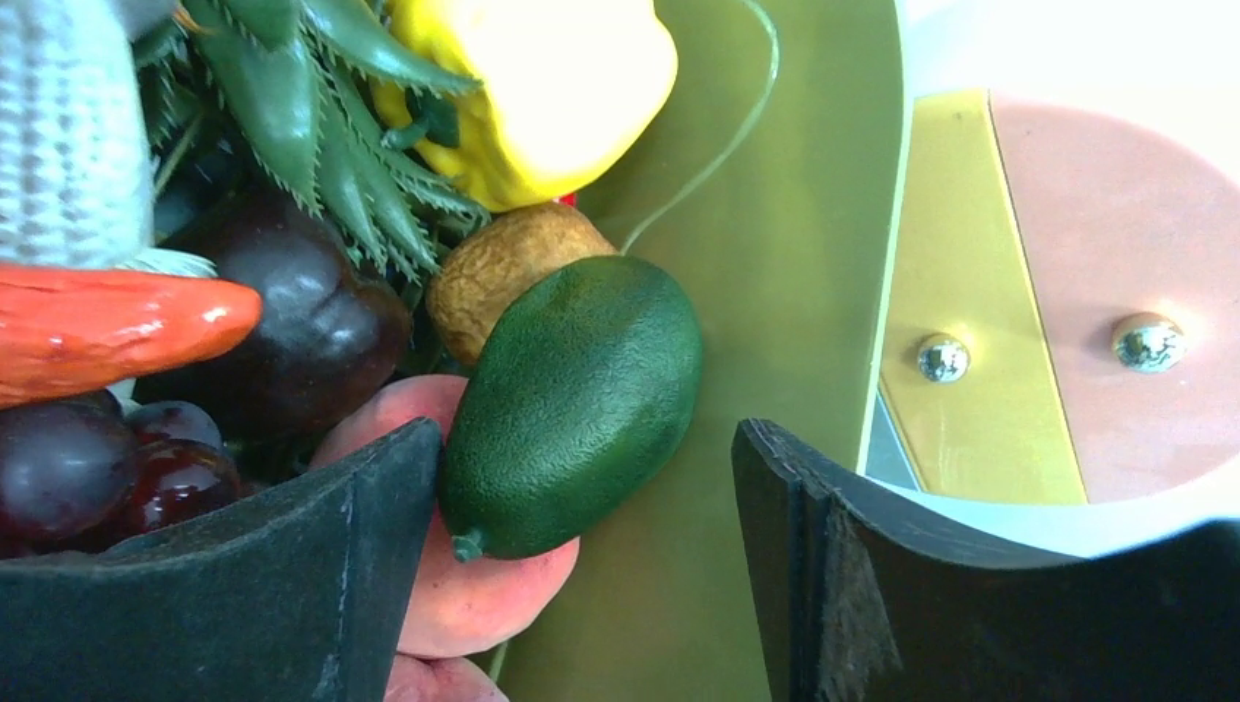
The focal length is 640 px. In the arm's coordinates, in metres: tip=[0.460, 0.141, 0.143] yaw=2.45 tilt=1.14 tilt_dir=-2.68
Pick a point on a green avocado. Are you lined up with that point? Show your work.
Green avocado: at (575, 413)
Spot straight below the gripper: (585, 430)
Offset right in the image ≈ -0.008 m
Offset up in the image ≈ 0.004 m
Image right, in the arm's axes = (cos(yaw), sin(yaw)) = (cos(2.45), sin(2.45)) = (-0.770, 0.638)
Image up, in the arm's axes = (-sin(yaw), cos(yaw)) = (-0.638, -0.770)
Move = offset right × image right + offset up × image up = -0.008 × (-0.770, 0.638) + 0.004 × (-0.638, -0.770) = (0.004, -0.008) m
Target = tip + move = (0.460, 0.141) + (0.004, -0.008) = (0.464, 0.133) m
Length of the move = √(0.004² + (-0.008)²) = 0.009 m
Lined up (within 0.02 m)? 0.009 < 0.02, so yes
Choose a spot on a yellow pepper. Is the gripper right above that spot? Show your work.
Yellow pepper: at (571, 59)
Spot straight below the gripper: (585, 430)
Offset right in the image ≈ 0.008 m (measured in the arm's xy plane; from this camera angle, the point appears left of the landing spot)
Offset up in the image ≈ 0.103 m
Image right, in the arm's axes = (cos(yaw), sin(yaw)) = (cos(2.45), sin(2.45)) = (-0.770, 0.638)
Image up, in the arm's axes = (-sin(yaw), cos(yaw)) = (-0.638, -0.770)
Move = offset right × image right + offset up × image up = 0.008 × (-0.770, 0.638) + 0.103 × (-0.638, -0.770) = (-0.072, -0.074) m
Target = tip + move = (0.460, 0.141) + (-0.072, -0.074) = (0.388, 0.067) m
Length of the move = √((-0.072)² + (-0.074)²) = 0.103 m
Lined up (within 0.02 m)? 0.103 ≥ 0.02, so no
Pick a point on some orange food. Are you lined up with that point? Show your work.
Orange food: at (101, 328)
Spot straight below the gripper: (585, 430)
Offset right in the image ≈ -0.089 m
Offset up in the image ≈ 0.016 m
Image right, in the arm's axes = (cos(yaw), sin(yaw)) = (cos(2.45), sin(2.45)) = (-0.770, 0.638)
Image up, in the arm's axes = (-sin(yaw), cos(yaw)) = (-0.638, -0.770)
Move = offset right × image right + offset up × image up = -0.089 × (-0.770, 0.638) + 0.016 × (-0.638, -0.770) = (0.058, -0.069) m
Target = tip + move = (0.460, 0.141) + (0.058, -0.069) = (0.518, 0.072) m
Length of the move = √(0.058² + (-0.069)²) = 0.090 m
Lined up (within 0.02 m)? 0.090 ≥ 0.02, so no
